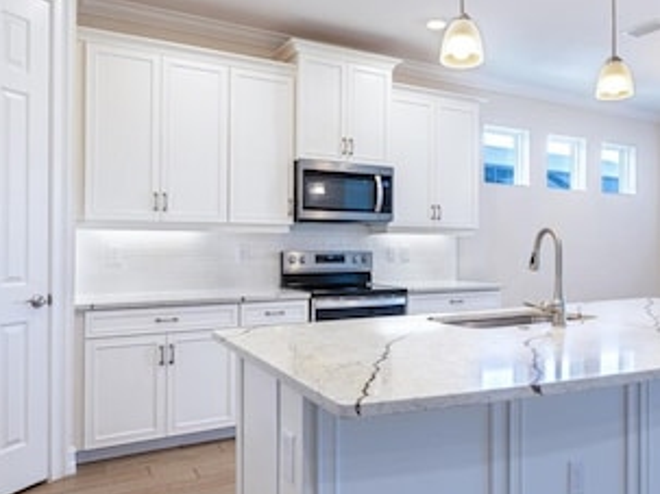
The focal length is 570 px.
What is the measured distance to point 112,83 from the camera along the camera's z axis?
3650 millimetres

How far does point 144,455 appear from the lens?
3.53 meters

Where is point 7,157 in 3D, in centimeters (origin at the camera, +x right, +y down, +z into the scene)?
(-149, -42, 296)

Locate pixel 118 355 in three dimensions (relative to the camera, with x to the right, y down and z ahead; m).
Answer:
(-1.16, 0.62, 3.44)

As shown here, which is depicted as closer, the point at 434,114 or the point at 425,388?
the point at 425,388

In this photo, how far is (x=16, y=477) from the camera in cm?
301

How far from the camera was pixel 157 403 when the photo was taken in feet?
11.5

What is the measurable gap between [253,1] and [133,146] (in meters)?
1.20

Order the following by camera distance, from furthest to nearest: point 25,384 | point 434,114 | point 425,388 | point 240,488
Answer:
point 434,114 > point 25,384 > point 240,488 > point 425,388

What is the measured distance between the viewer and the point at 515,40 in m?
4.20

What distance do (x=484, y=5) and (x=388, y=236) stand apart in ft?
6.43

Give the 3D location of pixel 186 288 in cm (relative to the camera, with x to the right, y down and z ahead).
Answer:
(-94, 29, 409)

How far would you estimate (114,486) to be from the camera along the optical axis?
3.09 metres

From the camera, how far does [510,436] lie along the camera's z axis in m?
1.66

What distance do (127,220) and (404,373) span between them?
8.91ft

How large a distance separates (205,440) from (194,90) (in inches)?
88.0

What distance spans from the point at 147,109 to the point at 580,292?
445 centimetres

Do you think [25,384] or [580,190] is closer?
[25,384]

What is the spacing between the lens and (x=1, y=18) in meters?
2.94

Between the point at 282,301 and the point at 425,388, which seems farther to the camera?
the point at 282,301

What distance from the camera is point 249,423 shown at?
2.03m

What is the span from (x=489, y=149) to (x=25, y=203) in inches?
151

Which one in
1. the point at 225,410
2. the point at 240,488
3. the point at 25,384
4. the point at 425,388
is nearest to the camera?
the point at 425,388
